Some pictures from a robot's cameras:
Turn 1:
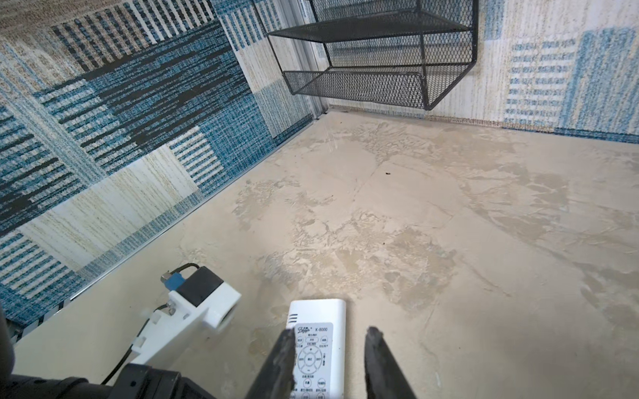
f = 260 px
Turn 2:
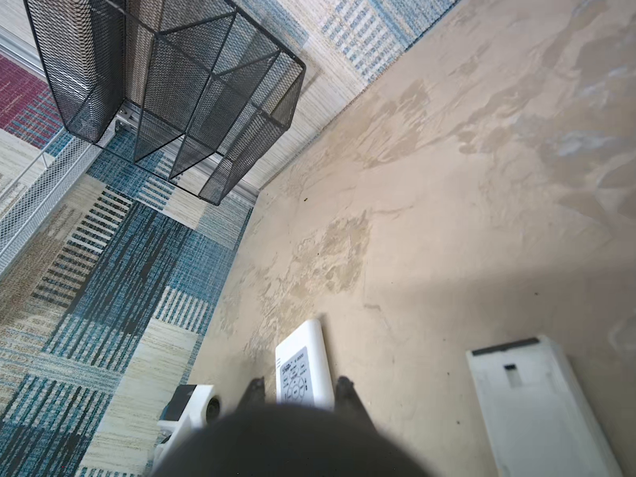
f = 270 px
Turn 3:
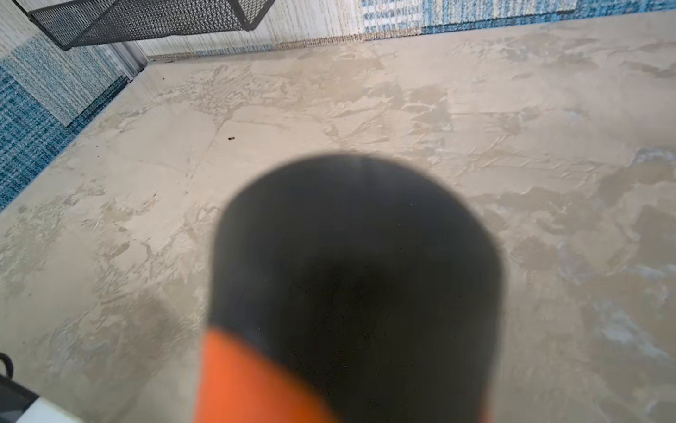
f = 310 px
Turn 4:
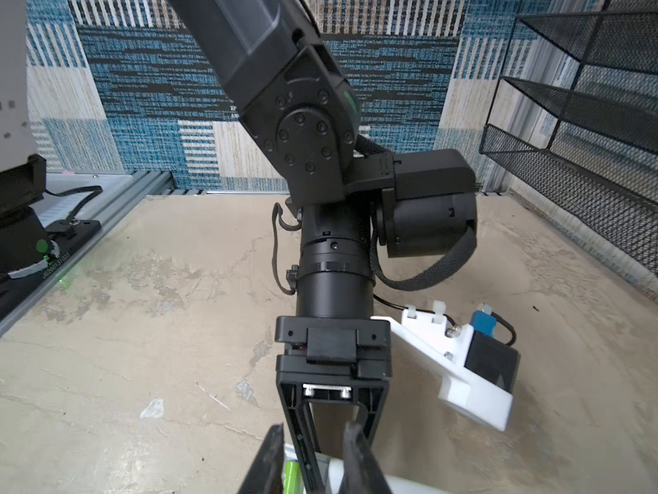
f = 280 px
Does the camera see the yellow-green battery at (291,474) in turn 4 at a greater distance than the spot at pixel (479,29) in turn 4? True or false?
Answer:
false
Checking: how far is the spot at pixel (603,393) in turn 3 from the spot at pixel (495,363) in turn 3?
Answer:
38 mm
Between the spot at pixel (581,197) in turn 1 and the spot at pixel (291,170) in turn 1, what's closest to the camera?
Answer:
the spot at pixel (581,197) in turn 1
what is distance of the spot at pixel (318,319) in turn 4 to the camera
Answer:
150 mm
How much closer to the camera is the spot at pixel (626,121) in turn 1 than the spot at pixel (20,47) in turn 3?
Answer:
112 mm
